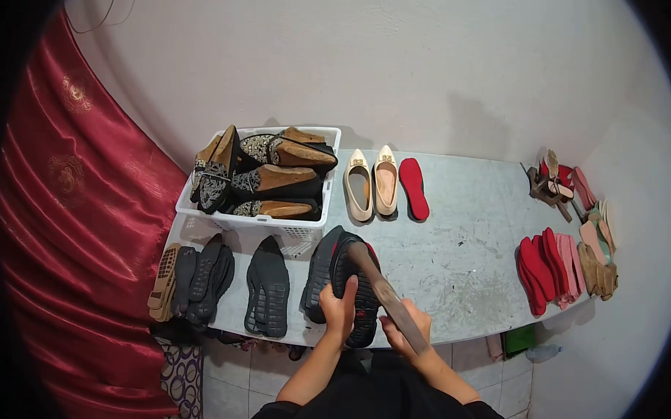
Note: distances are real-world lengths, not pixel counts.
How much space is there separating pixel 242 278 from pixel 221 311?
12.1 cm

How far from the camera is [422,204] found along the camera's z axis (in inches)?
26.64

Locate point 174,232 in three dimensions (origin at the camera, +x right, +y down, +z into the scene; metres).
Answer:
(-0.598, 0.087, 0.679)

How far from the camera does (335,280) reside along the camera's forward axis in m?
0.342

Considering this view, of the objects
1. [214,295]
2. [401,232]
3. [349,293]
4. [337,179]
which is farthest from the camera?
[337,179]

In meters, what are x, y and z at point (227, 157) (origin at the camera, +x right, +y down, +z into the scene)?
(-0.285, -0.136, 0.538)

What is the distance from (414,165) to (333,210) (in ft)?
1.080

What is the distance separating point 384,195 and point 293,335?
0.491 meters

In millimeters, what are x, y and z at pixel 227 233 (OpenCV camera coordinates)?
(-348, 79, 672)

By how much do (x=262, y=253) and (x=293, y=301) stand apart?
0.156m

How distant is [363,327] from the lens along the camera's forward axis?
0.379 m

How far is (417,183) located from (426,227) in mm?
157

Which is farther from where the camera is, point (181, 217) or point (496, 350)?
point (496, 350)

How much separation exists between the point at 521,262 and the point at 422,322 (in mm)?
544

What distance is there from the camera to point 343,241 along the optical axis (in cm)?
34.0

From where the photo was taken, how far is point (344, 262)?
1.110ft

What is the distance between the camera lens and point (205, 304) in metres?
0.486

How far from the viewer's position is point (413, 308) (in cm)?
27.7

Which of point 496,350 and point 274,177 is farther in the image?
point 496,350

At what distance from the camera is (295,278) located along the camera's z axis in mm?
599

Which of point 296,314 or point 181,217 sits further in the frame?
point 181,217

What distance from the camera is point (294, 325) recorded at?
20.75 inches

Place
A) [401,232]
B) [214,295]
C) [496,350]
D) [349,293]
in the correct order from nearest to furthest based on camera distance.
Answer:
[349,293] → [214,295] → [401,232] → [496,350]
